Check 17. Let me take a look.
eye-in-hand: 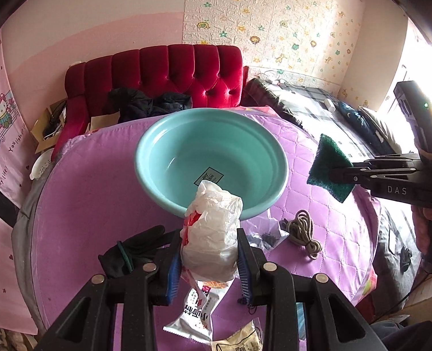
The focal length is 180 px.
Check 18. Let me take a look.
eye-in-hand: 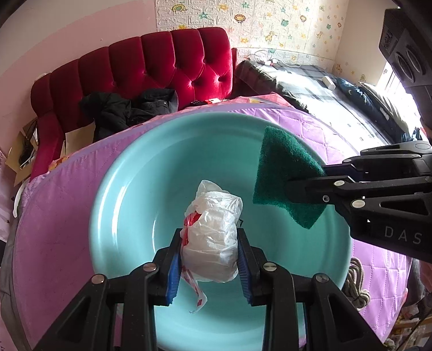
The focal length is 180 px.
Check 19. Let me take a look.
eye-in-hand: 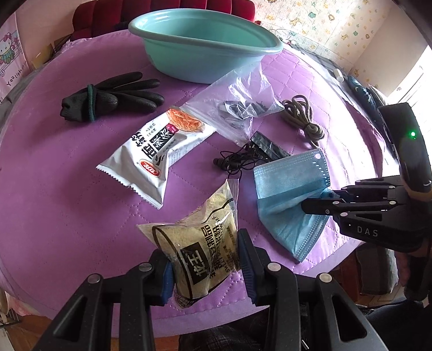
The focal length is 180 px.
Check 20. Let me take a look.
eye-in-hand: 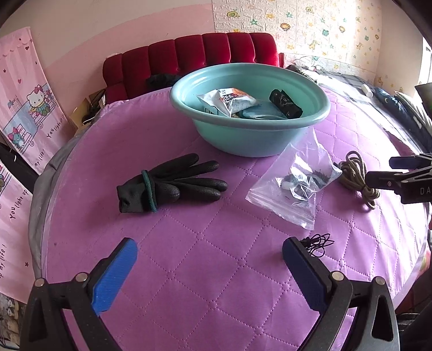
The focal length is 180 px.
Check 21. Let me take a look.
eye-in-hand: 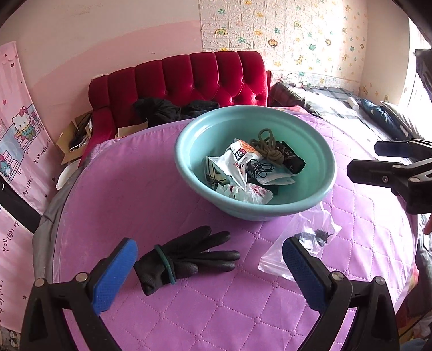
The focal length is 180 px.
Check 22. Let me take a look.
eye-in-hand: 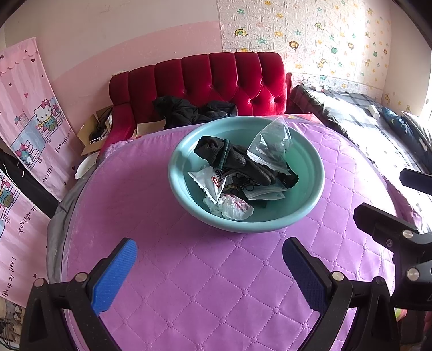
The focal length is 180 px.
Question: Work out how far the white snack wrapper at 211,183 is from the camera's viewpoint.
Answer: about 299 mm

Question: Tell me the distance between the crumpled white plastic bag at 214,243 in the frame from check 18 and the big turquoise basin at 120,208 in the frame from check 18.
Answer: about 127 mm

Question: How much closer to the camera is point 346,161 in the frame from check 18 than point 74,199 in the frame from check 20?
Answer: 132 mm

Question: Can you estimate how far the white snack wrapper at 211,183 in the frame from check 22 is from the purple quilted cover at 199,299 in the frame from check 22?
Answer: about 194 mm

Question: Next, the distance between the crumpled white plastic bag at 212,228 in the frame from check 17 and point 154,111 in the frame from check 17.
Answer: about 969 mm

